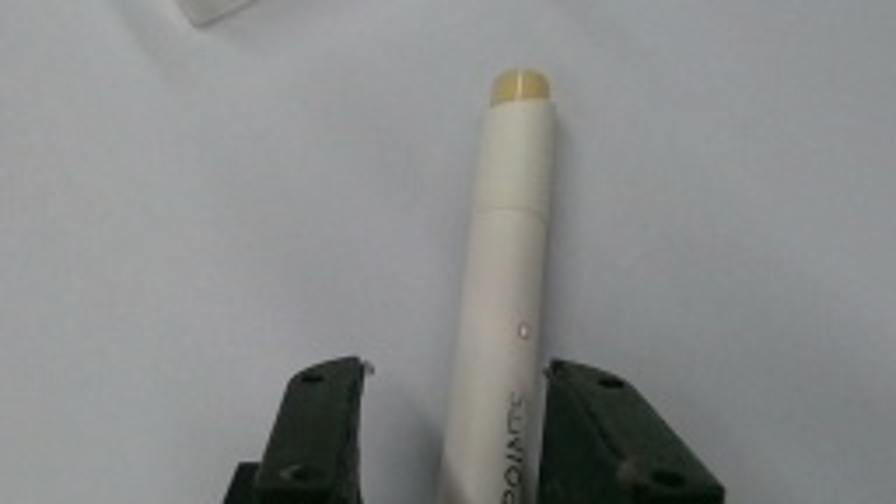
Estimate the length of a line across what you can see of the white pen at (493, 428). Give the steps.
True size ≈ 1.1 cm
Endpoints: (449, 424), (526, 432)
Size in the image = √((526 - 449)² + (432 - 424)²) = 77 px
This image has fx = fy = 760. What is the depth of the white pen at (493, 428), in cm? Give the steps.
Depth = focal length × true size / size in the image = 760 × 1.1 / 77 = 10.9 cm
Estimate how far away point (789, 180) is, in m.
0.131
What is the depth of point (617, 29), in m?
0.145
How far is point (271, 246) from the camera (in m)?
0.136
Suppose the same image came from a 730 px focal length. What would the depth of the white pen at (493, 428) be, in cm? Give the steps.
Depth = focal length × true size / size in the image = 730 × 1.1 / 77 = 10.4 cm
